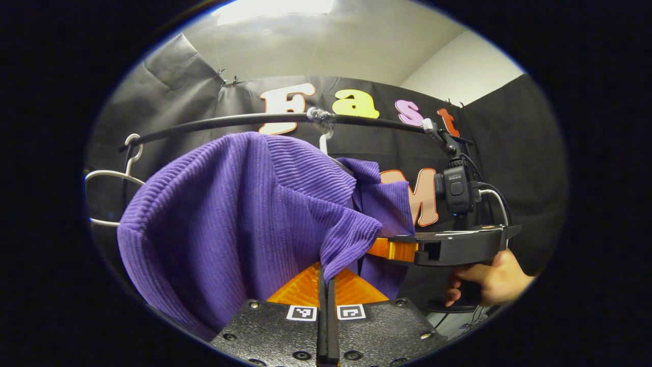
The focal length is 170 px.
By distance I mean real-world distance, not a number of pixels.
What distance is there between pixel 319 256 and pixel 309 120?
0.190 m

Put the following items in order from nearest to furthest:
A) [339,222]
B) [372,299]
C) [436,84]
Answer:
[372,299] < [339,222] < [436,84]

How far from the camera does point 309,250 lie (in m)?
0.121

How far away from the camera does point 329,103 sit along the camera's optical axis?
655 millimetres

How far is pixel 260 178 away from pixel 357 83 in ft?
2.984

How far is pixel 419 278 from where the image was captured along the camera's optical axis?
1.690 feet

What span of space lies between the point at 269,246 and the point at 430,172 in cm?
70.9

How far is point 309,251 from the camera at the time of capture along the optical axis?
12.1 cm

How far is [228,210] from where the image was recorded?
9.2 cm

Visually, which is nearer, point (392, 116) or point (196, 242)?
point (196, 242)

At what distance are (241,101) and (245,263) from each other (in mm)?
837

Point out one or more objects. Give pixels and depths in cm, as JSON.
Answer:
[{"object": "dark rail", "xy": [224, 121], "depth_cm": 17.8}]

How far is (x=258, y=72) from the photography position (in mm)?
1262

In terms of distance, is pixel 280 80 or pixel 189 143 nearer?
pixel 189 143

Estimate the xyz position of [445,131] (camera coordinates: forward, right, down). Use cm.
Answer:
(71.8, 71.1, -37.3)

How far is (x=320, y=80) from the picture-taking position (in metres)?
0.703

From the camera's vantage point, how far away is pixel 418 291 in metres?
0.488

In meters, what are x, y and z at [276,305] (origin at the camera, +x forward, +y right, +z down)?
(0.060, -0.026, 0.070)
